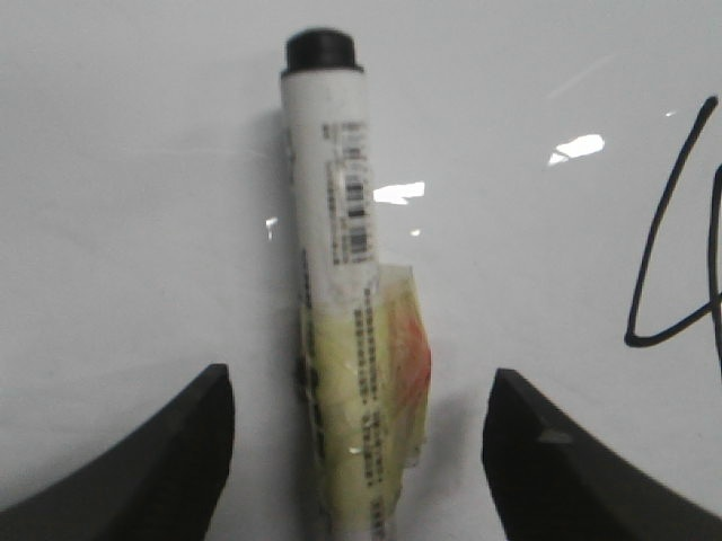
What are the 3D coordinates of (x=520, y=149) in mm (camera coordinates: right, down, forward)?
(37, -23, 131)

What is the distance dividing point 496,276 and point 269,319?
54mm

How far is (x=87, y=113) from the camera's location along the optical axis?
0.111 m

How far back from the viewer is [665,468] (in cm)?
15.0

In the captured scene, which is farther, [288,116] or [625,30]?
[625,30]

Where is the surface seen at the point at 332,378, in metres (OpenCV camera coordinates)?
(-0.006, 0.025, 0.105)

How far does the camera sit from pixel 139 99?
4.43 inches

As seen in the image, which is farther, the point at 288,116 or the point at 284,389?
the point at 284,389

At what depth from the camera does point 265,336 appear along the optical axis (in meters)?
0.124

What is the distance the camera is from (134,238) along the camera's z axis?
0.117m

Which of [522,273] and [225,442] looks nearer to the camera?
[225,442]

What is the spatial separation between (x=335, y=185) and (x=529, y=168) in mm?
54

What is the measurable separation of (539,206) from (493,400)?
5.0cm

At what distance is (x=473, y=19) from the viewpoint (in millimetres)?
124

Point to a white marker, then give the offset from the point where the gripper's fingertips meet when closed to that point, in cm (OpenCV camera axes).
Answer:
[340, 203], offset (-0.4, -4.1, -1.5)

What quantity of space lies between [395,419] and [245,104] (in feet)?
0.237

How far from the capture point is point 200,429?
0.091 m

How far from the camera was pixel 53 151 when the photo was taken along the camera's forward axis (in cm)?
11.1
